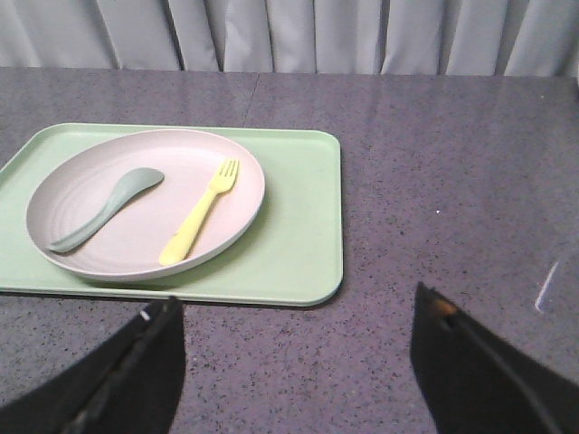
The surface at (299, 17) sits 67 cm from the camera.
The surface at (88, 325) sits 36 cm from the camera.
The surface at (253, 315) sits 36 cm from the camera.
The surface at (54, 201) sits 45 cm from the camera.
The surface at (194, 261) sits 37 cm from the camera.
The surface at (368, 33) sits 68 cm from the camera.
